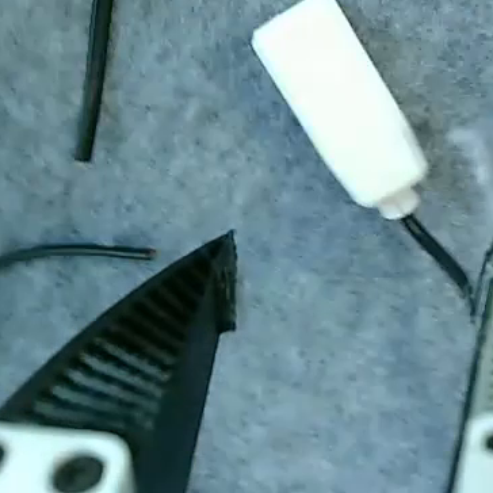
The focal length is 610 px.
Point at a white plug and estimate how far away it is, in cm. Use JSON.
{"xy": [310, 50], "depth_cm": 15.3}
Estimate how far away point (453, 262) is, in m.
0.17
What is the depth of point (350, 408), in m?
0.20
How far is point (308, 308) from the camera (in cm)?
19.2
